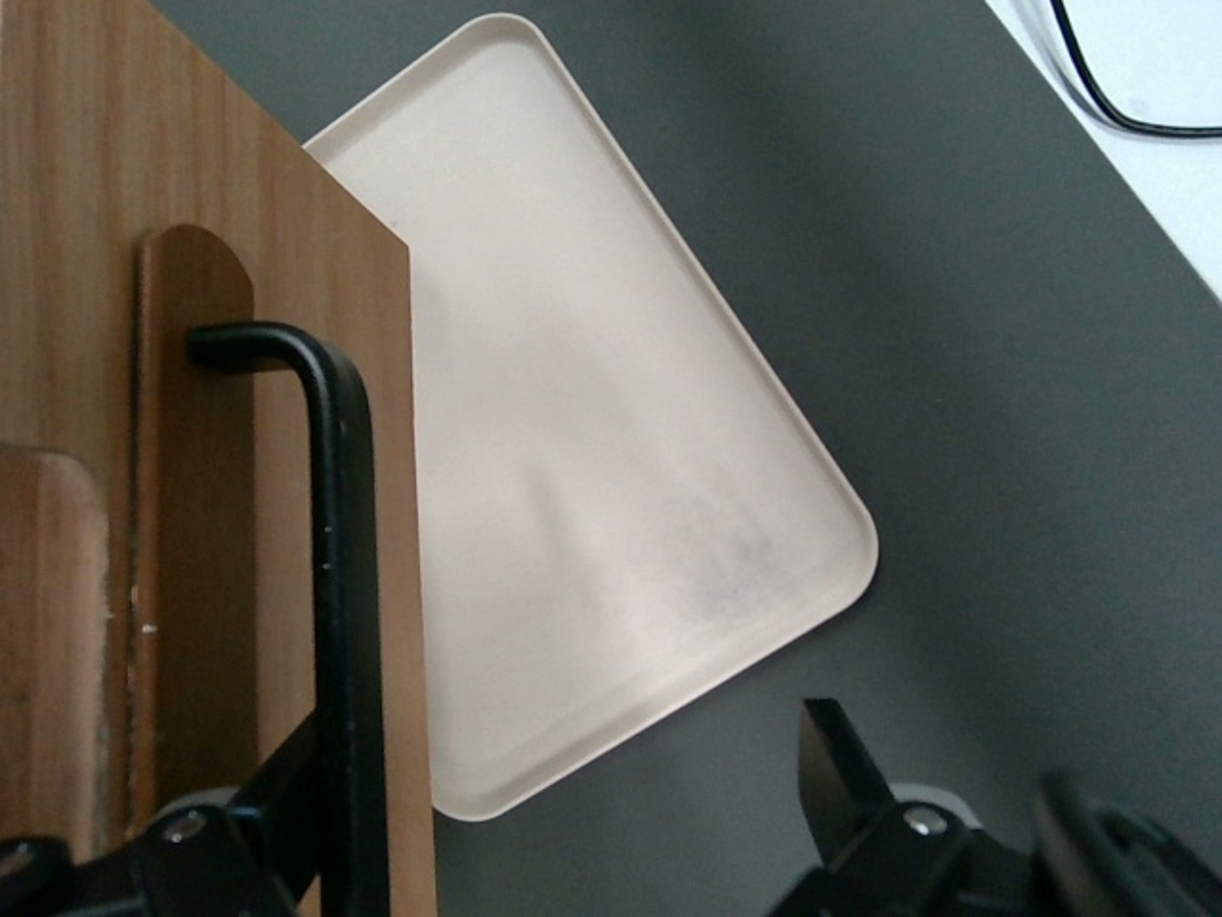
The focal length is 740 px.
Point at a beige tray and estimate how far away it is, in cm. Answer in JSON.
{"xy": [594, 440], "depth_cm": 39.2}
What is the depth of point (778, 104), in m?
0.391
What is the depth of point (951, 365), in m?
0.361
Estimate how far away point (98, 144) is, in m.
0.137
